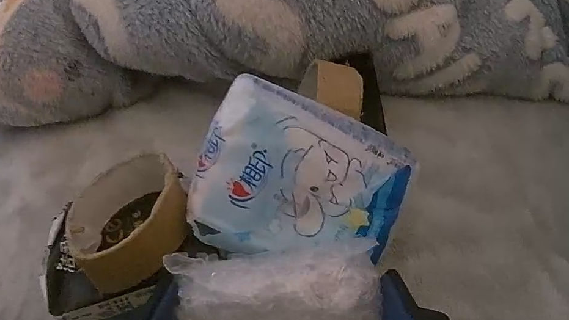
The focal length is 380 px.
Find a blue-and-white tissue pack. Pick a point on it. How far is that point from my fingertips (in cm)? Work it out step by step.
Where the fingertips would meet: pixel (282, 283), depth ≈ 12.9 cm
Blue-and-white tissue pack: pixel (288, 173), depth ≈ 12.0 cm
Ahead = object depth − fingertip depth = 12.0 − 12.9 = -0.9 cm
Right of the fingertips ≈ 0.2 cm
Down from the fingertips ≈ -3.8 cm
Straight-line distance = √(ahead² + right² + down²) = √((-0.9)² + 0.2² + (-3.8)²) = 3.9 cm
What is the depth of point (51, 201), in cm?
17.5
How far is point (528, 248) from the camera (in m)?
0.130
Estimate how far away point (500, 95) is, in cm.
18.3
